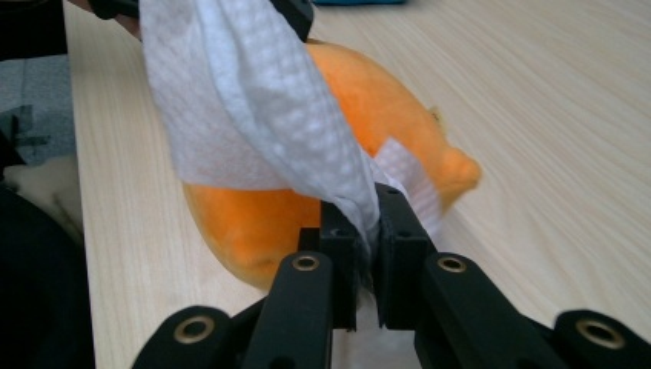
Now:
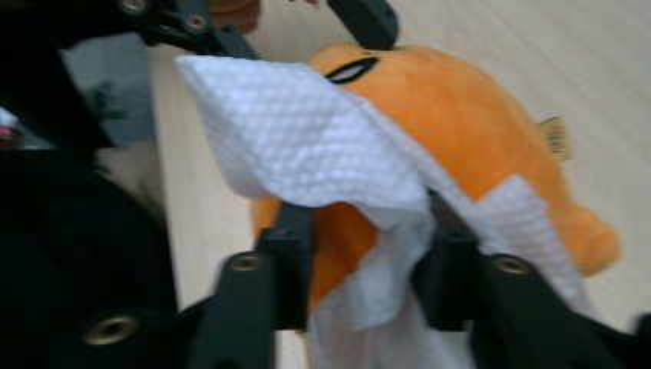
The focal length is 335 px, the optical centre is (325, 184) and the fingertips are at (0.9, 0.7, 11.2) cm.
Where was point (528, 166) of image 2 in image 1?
[399, 131]
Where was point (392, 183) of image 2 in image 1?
[265, 136]
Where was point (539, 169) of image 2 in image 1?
[405, 131]
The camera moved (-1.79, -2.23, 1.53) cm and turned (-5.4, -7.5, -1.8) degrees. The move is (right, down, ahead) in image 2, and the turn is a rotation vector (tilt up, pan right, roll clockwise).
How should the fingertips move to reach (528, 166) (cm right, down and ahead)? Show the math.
Same point in image 1: (399, 131)
Lens distortion: small
With the camera's turn undone = (399, 131) rotated by (5.4, 7.5, 1.8) degrees = (451, 98)
Parallax in x = 451 - 528 = -77 px
Pixels from centre = 451 - 325 = 126 px
Depth = (focal length × move right - pixels from centre × move ahead) / parallax = (335 × (-1.79) - 126 × 1.53) / (-77) = (-599.65 - 192.78) / (-77) = -792.43 / (-77) = 10.3 cm
Right of the camera = (x - centre x) × depth / focal length = (528 - 325) × 10.3 / 335 = 6.2 cm
Down from the camera = (y - centre y) × depth / focal length = (166 - 184) × 10.3 / 335 = -0.6 cm
From the fingertips = (right, down, depth) - fingertips = (6.2, -0.6, 10.3) - (0.9, 0.7, 11.2) = (5.3, -1.3, -0.9) cm
Would the fingertips close on that exact spot? no
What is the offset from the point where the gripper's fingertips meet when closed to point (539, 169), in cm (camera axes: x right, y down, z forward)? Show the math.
Same point in image 1: (405, 131)
Lens distortion: small
With the camera's turn undone = (405, 131) rotated by (5.4, 7.5, 1.8) degrees = (458, 98)
Parallax in x = 458 - 539 = -81 px
Pixels from centre = 458 - 325 = 133 px
Depth = (focal length × move right - pixels from centre × move ahead) / parallax = (335 × (-1.79) - 133 × 1.53) / (-81) = (-599.65 - 203.49) / (-81) = -803.14 / (-81) = 9.9 cm
Right of the camera = (x - centre x) × depth / focal length = (539 - 325) × 9.9 / 335 = 6.3 cm
Down from the camera = (y - centre y) × depth / focal length = (169 - 184) × 9.9 / 335 = -0.4 cm
From the fingertips = (right, down, depth) - fingertips = (6.3, -0.4, 9.9) - (0.9, 0.7, 11.2) = (5.4, -1.1, -1.3) cm
Would the fingertips close on that exact spot? no
